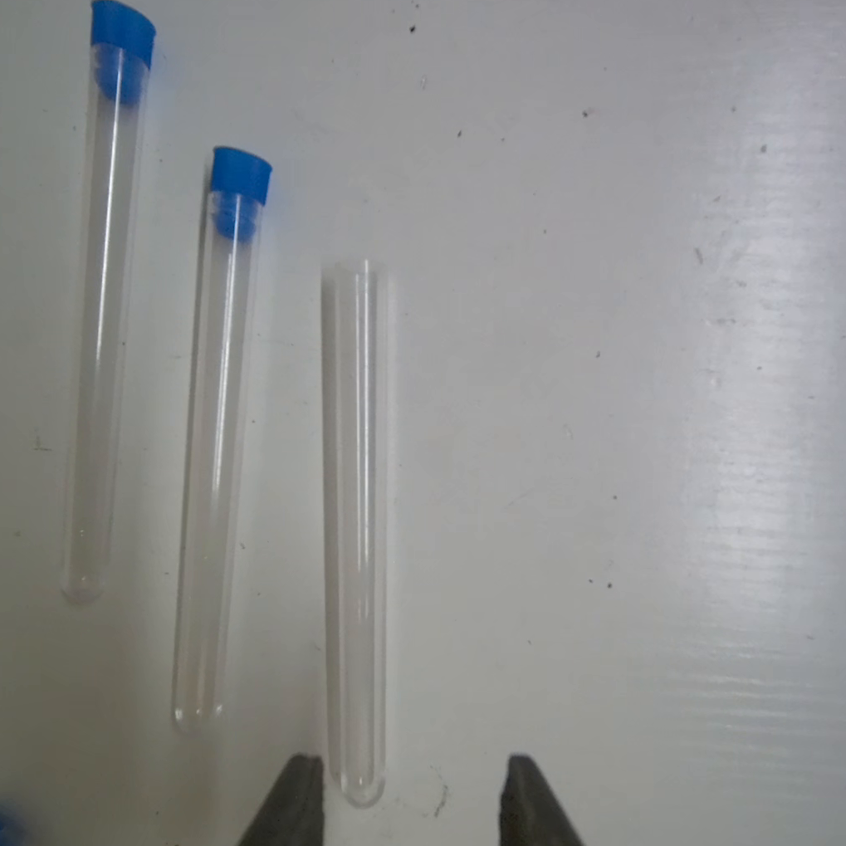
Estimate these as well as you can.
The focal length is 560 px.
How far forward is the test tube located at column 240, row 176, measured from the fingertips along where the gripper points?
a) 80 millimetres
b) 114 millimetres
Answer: b)
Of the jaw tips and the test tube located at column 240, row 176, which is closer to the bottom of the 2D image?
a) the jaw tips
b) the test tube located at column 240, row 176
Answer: a)
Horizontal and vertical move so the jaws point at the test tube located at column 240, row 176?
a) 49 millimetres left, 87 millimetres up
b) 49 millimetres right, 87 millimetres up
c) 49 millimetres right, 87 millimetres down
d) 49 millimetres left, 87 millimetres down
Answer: a)
